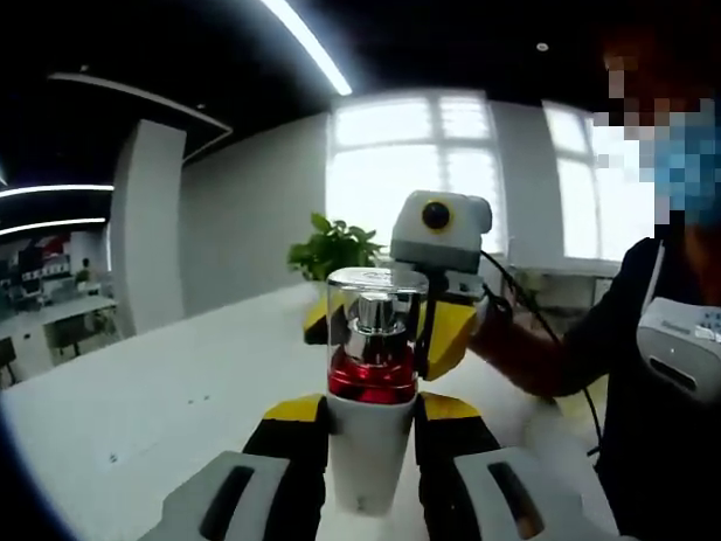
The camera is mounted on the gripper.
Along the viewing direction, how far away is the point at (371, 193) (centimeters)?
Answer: About 239.0cm
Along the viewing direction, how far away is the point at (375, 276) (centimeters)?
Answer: About 10.2cm
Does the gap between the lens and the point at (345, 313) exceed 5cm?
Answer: Yes
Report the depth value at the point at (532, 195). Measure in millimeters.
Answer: About 1903mm
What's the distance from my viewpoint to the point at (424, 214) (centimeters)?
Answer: About 19.8cm
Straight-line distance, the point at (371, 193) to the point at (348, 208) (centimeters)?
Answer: About 27.2cm
